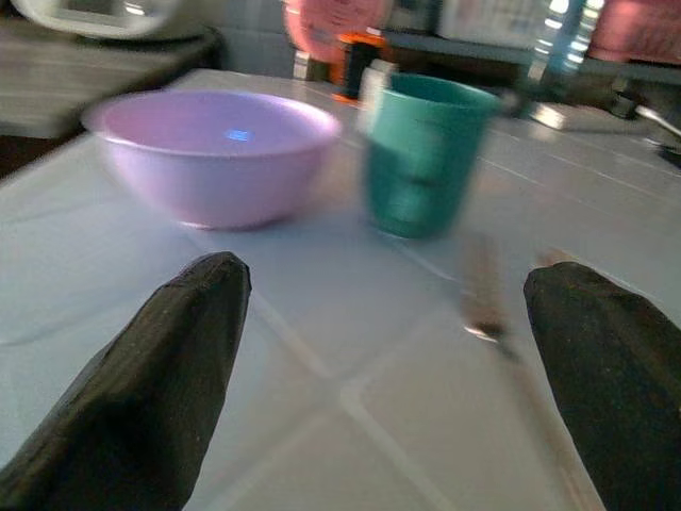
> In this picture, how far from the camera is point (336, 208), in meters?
0.317 meters
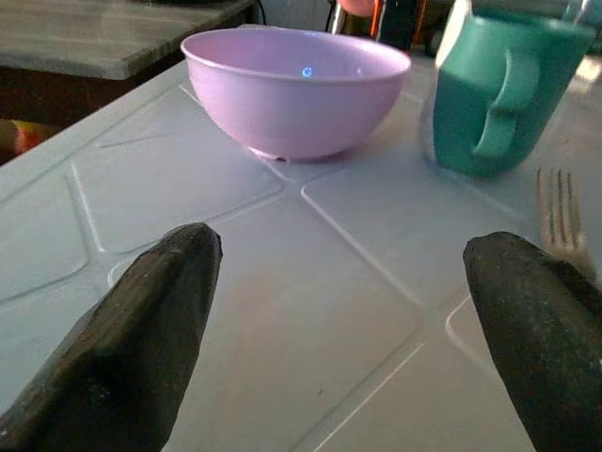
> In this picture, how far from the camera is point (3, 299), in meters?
0.133 meters
